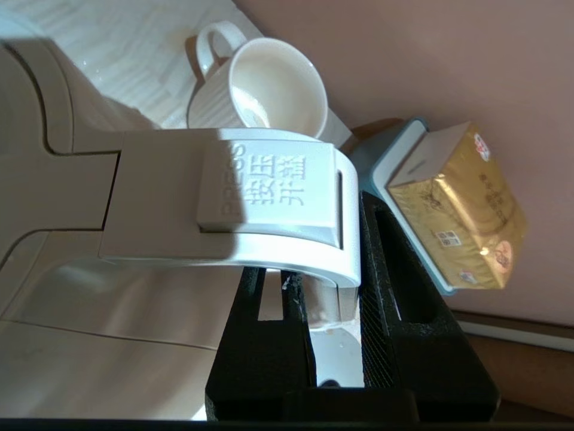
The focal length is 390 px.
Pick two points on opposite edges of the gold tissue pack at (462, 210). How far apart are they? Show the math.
Physical size ~ 17.2 cm
Edges: (407, 130), (508, 278)
Apparent size = sqrt((508 - 407)**2 + (278 - 130)**2) = 179 px
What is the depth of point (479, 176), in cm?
34.3
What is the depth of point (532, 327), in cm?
68.4
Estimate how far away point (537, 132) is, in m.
0.36
